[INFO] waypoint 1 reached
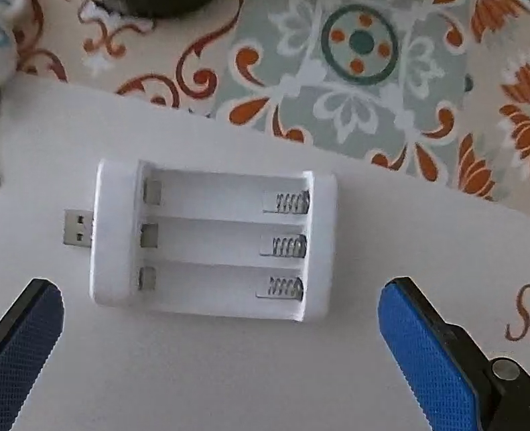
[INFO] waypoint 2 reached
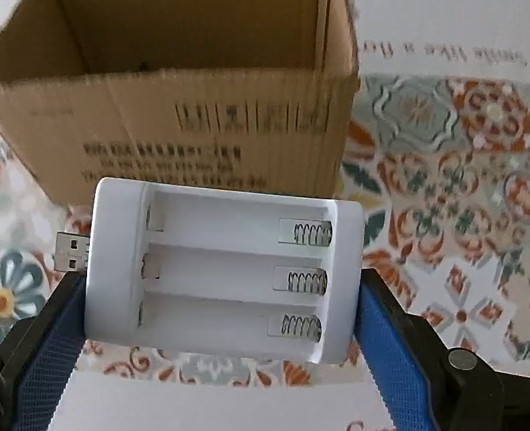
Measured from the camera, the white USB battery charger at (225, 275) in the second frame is 108 mm away.
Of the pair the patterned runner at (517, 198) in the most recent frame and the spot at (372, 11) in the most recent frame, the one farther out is the spot at (372, 11) in the most recent frame.
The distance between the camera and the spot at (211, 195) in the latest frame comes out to 109 mm.
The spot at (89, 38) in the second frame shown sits 329 mm from the camera.
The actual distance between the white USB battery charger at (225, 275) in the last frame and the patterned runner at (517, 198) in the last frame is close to 328 mm.
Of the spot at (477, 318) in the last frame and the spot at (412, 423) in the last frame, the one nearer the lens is the spot at (412, 423) in the last frame.
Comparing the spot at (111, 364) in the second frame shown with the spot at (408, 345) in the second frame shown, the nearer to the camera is the spot at (408, 345) in the second frame shown.
